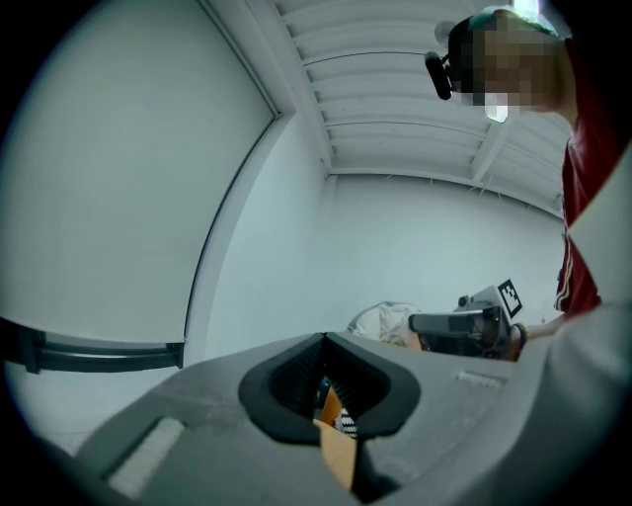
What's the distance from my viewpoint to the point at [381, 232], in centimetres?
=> 160.8 centimetres
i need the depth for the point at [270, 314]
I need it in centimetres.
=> 114.1 centimetres
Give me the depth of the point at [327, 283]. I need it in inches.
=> 63.0 inches
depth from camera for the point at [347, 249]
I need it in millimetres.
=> 1655 millimetres
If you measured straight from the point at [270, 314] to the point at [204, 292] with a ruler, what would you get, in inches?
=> 22.5 inches
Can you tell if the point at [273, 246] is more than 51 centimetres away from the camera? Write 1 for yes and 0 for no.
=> 1
